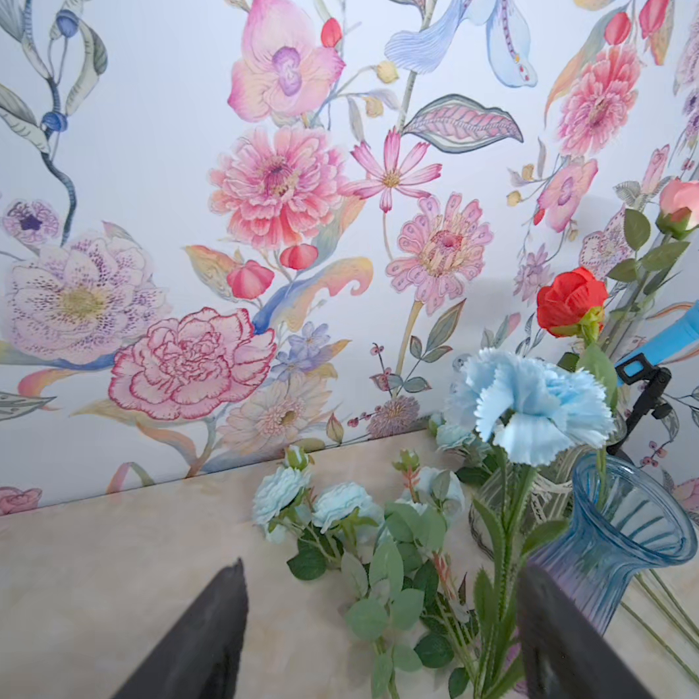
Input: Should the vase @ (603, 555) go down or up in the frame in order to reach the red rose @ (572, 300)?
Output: up
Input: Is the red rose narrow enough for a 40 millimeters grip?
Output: no
